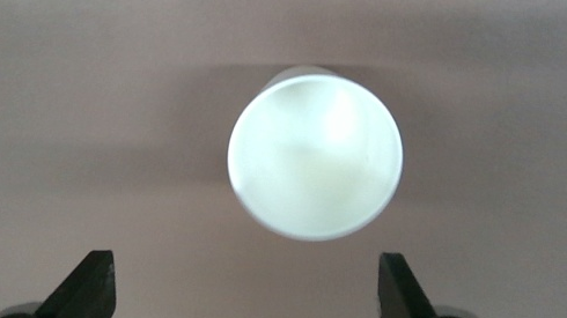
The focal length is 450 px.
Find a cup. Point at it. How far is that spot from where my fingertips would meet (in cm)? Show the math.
Where the fingertips would meet: at (246, 276), depth ≈ 16.4 cm
Cup: at (315, 142), depth ≈ 27.7 cm
Ahead = object depth - fingertip depth = 27.7 - 16.4 = 11.3 cm
Right of the fingertips ≈ 3.5 cm
Down from the fingertips ≈ -4.0 cm
Distance = sqrt(ahead^2 + right^2 + down^2) = sqrt(11.3^2 + 3.5^2 + (-4.0)^2) = 12.5 cm
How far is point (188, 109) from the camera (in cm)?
28.1
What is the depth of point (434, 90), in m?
0.275
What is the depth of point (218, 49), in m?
0.271
